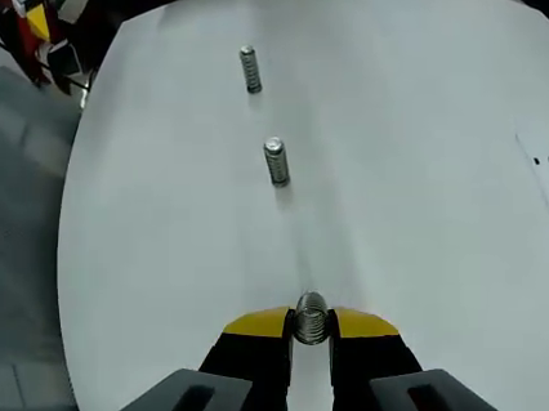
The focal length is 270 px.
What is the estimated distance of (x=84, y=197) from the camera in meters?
0.26

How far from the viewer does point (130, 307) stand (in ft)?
0.69

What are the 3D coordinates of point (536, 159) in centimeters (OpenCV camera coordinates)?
(31.7, -5.2, 21.4)

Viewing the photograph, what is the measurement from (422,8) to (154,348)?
60.8cm

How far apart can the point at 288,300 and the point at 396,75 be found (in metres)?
0.27

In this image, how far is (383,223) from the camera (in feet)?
0.70

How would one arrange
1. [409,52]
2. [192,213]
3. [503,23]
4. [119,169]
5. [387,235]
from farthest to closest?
[503,23]
[409,52]
[119,169]
[192,213]
[387,235]

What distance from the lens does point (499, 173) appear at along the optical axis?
0.21m

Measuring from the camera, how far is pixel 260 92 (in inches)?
11.04

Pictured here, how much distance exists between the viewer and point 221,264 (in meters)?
0.22

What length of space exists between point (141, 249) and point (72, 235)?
0.10 metres

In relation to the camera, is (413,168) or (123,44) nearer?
(413,168)

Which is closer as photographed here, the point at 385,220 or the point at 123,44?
the point at 385,220

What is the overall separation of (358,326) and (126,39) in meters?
0.54

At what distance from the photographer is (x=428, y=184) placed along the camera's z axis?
221 mm

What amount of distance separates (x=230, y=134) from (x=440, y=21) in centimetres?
40.1

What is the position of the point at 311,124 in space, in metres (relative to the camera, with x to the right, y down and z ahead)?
(0.035, -0.080, 0.257)

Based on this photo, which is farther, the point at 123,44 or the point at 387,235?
the point at 123,44

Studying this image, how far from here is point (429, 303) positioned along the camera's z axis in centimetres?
18.5

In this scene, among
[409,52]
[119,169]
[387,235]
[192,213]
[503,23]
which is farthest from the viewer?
[503,23]

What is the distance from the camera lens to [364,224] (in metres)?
0.22

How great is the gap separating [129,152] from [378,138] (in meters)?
0.27

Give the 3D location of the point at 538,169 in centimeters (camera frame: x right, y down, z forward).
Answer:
(31.2, -3.9, 20.9)
